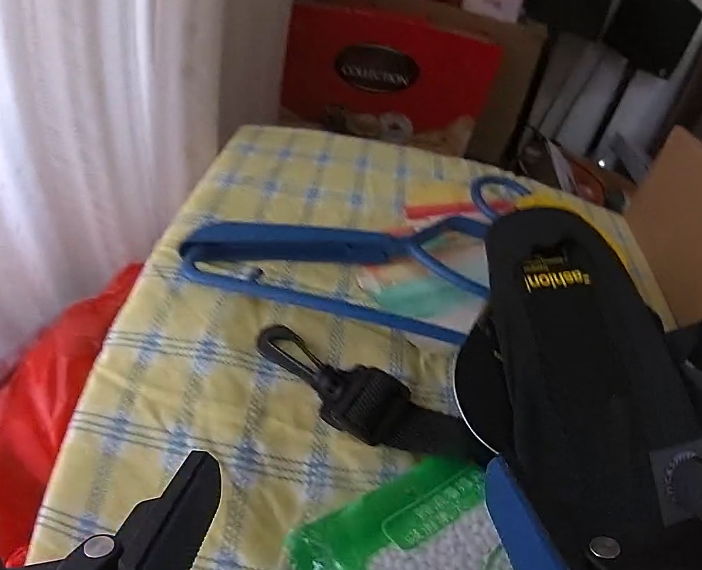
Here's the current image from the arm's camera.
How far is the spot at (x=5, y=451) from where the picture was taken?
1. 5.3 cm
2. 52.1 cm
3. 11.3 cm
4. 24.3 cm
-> 4
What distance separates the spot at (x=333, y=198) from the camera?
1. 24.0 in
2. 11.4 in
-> 2
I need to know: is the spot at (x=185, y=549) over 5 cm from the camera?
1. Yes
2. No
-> 1
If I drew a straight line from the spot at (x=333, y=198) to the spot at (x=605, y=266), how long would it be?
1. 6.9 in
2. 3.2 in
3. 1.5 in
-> 1
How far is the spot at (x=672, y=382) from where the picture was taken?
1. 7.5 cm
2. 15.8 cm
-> 2
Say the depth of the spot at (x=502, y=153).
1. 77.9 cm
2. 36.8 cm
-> 1
